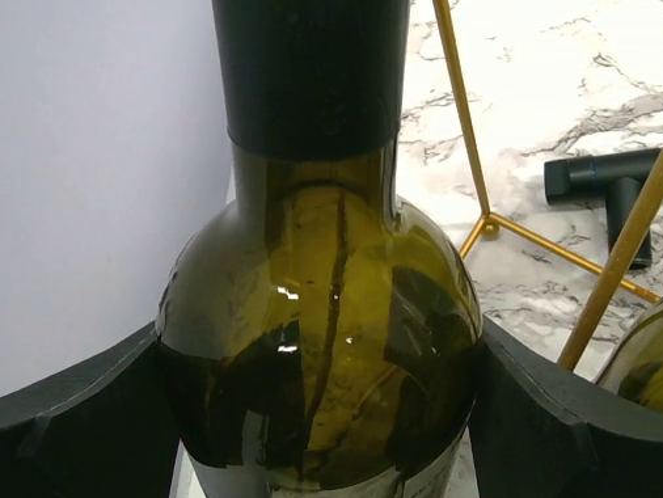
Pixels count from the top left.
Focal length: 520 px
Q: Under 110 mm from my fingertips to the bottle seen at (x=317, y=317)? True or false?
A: True.
